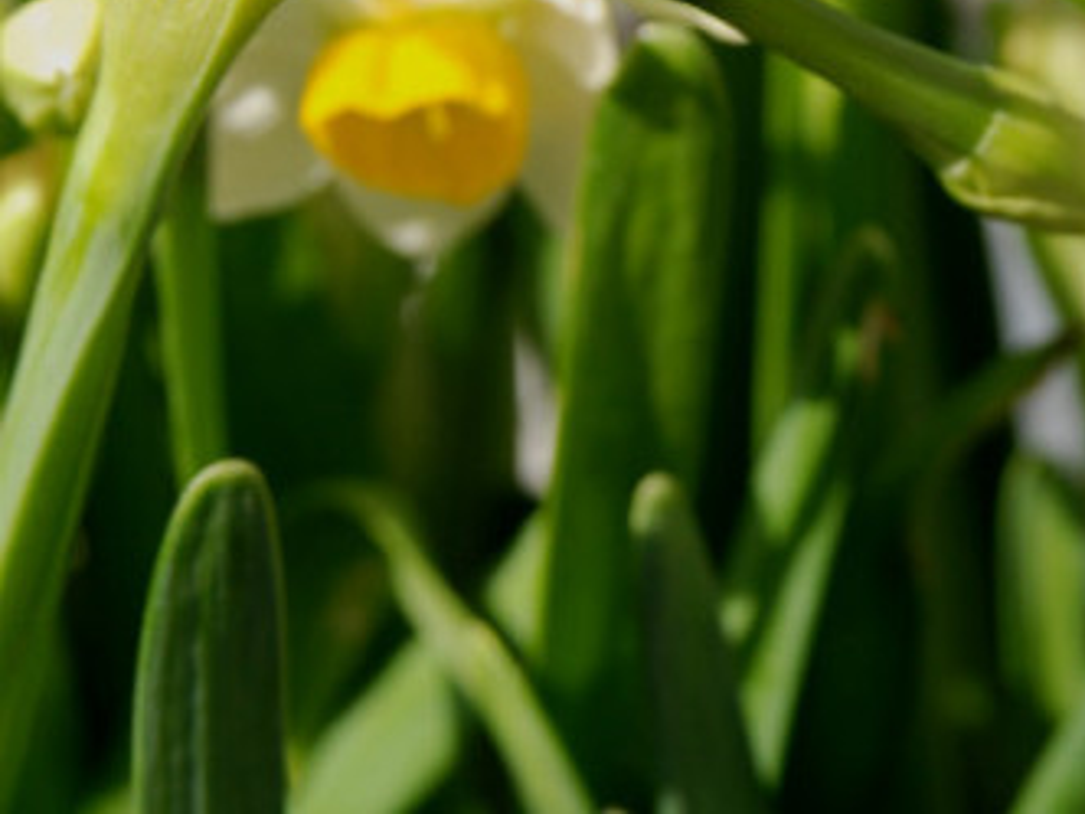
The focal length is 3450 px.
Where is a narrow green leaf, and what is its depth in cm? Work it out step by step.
Location: (632, 371)
Endpoints: (586, 763), (678, 31)
Size in the image = sqrt((678 - 586)^2 + (763 - 31)^2) = 738 px
Physical size ≈ 5.0 cm
Distance from the camera = focal length * physical size / size in the image = 3450 * 5.0 / 738 = 23.4 cm
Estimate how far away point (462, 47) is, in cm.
23.5
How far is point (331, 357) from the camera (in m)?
0.265
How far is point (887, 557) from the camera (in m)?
0.258
